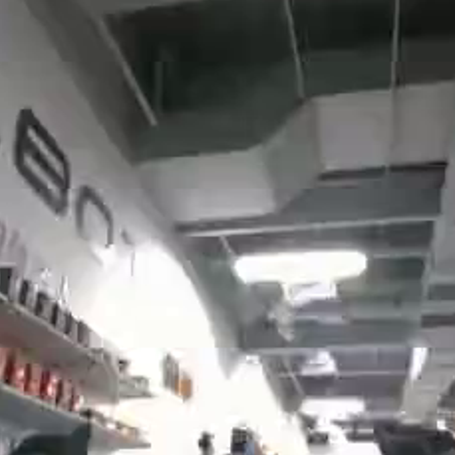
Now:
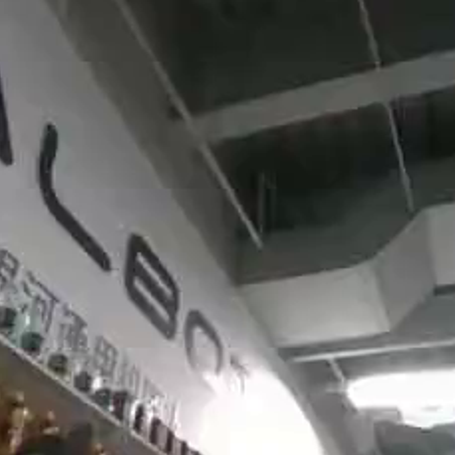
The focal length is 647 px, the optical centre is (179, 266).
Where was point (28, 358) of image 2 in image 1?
out of view
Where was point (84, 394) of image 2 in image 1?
out of view
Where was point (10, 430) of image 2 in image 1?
out of view
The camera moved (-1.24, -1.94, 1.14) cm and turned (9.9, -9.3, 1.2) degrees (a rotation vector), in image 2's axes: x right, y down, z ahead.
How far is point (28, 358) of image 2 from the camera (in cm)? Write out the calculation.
Same point in image 1: out of view, so can't triangulate
Depth by eye ≈ 153.3 cm
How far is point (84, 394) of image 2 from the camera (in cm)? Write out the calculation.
Same point in image 1: out of view, so can't triangulate
Depth by eye ≈ 169.3 cm
